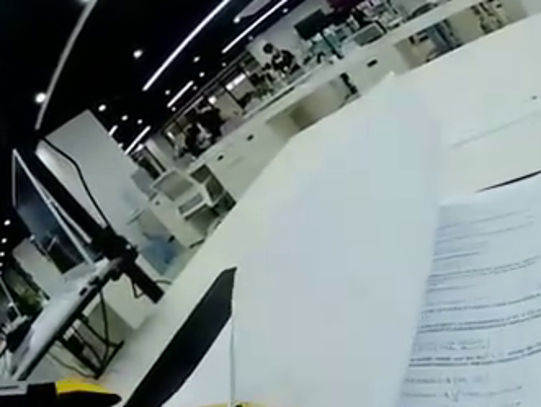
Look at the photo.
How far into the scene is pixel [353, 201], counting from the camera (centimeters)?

approximately 44.0 centimeters

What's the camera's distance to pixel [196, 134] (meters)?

approximately 5.065 meters

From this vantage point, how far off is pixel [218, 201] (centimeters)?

approximately 339.8 centimeters

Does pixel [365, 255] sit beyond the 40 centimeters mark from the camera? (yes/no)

no

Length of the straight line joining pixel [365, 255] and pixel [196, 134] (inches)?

approximately 197.6 inches

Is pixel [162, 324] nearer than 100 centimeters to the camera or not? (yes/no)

yes

